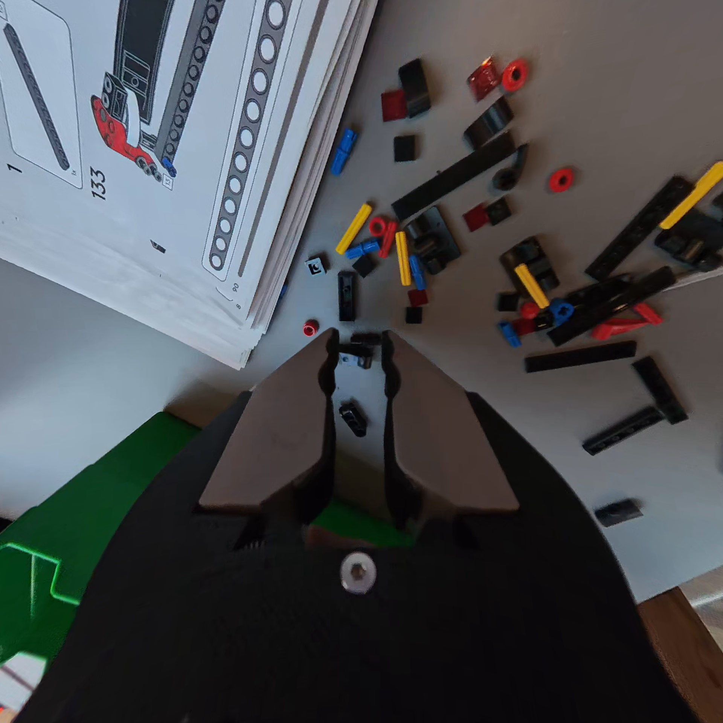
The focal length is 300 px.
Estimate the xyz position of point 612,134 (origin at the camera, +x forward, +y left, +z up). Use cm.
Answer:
(10.8, -8.9, 8.0)

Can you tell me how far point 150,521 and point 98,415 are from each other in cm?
21.4

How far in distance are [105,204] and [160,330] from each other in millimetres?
63

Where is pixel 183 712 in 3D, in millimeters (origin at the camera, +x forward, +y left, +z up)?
(37, 22, -43)

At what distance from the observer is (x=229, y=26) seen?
9.1cm

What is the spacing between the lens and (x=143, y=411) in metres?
0.210

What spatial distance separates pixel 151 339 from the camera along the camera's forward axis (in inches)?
6.96

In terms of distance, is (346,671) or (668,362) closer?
(346,671)

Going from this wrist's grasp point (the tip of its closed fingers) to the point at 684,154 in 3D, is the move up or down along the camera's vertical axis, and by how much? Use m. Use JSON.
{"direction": "up", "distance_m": 0.059}

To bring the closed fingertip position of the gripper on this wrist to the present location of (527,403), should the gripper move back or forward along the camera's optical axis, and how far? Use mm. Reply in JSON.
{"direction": "forward", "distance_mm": 19}

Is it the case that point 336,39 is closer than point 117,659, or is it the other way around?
point 117,659

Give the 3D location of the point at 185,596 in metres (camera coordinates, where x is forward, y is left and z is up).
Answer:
(0.047, 0.027, -0.036)

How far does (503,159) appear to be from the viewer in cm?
11.4

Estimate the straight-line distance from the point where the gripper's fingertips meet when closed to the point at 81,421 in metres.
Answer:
0.225

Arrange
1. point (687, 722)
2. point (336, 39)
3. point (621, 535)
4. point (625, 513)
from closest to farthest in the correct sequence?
point (687, 722) < point (336, 39) < point (625, 513) < point (621, 535)

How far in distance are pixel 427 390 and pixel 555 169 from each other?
10.0cm

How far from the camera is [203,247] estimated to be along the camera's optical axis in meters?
0.132

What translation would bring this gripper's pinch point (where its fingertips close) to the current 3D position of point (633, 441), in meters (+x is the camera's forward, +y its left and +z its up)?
(0.024, -0.158, -0.061)

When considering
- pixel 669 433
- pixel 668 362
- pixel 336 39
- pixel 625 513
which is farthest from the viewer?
pixel 625 513

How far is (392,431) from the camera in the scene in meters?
0.081

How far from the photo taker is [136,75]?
0.340 feet

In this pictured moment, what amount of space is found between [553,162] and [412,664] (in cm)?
15.2

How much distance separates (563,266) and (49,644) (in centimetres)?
42.5

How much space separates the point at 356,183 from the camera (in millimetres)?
125

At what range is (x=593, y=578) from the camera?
5.3 cm

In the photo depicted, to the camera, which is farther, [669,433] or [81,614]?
[669,433]

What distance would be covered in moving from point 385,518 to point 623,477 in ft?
0.537
